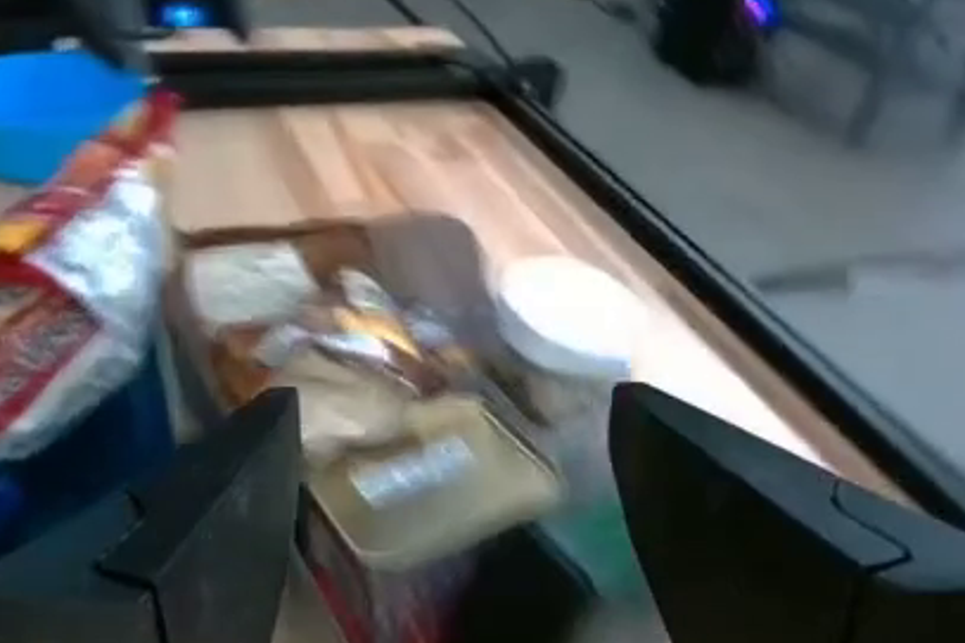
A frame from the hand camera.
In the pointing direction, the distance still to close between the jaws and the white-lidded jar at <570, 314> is 12.8 centimeters.
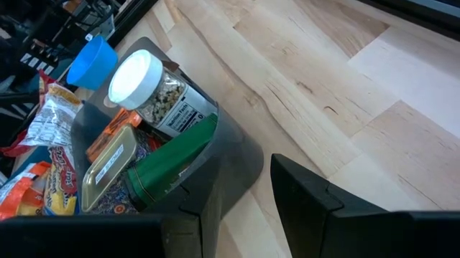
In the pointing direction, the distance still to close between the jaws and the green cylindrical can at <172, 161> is 4.1 centimeters.
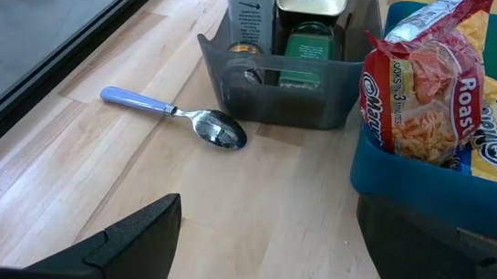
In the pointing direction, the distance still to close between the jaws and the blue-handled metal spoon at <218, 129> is 15.6 centimeters.
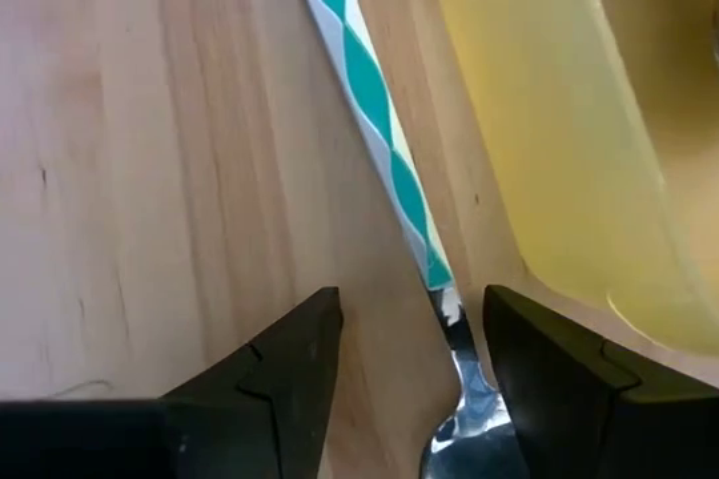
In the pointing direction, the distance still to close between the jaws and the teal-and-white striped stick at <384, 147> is 1.5 centimeters.
